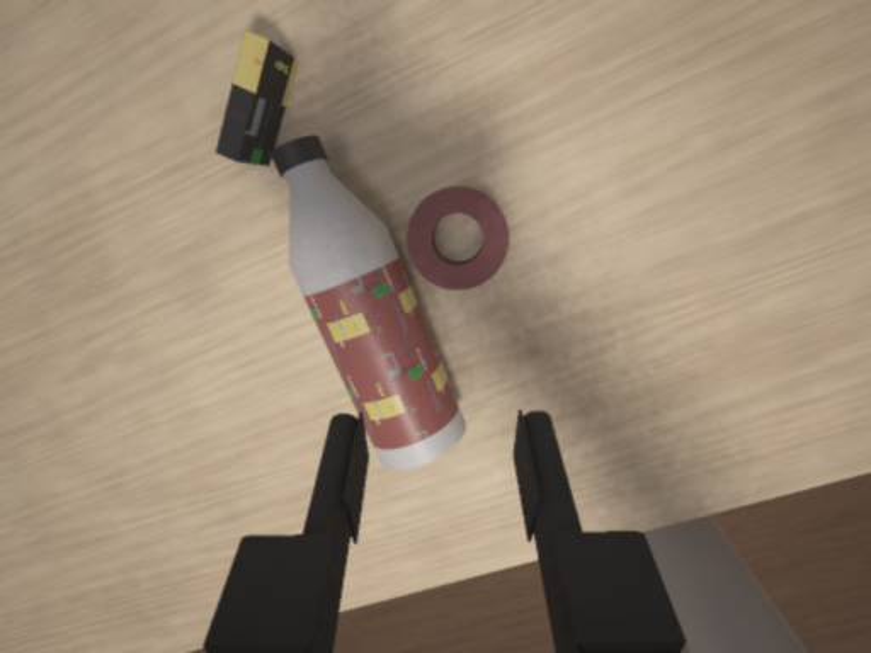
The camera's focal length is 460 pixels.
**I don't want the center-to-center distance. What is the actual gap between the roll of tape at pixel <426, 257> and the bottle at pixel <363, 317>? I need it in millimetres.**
7

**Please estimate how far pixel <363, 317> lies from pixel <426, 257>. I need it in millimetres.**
61

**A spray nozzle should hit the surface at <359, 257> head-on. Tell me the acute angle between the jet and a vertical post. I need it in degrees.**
34

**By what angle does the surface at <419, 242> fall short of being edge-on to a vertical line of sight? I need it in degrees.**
90

